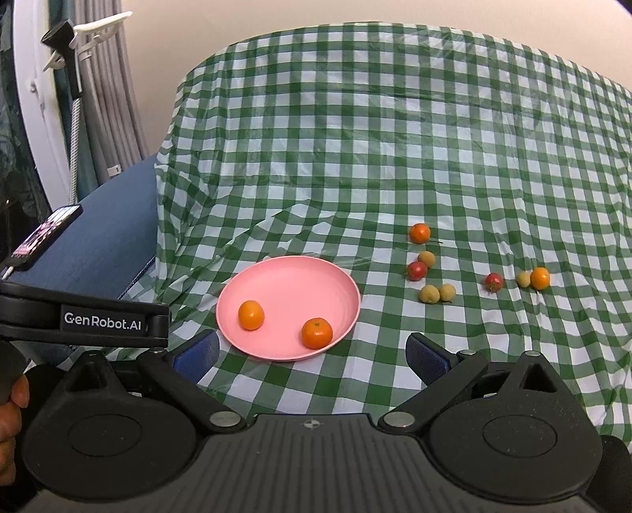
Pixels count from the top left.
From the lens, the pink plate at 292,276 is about 46.1 centimeters away.
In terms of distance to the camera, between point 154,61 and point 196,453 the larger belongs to point 154,61.
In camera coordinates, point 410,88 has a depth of 56.8 centimeters.
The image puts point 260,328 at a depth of 38.6 centimeters.
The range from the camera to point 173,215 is 51.5 centimeters.
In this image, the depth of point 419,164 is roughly 59.3 centimeters.
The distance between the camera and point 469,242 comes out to 50.7 centimeters.
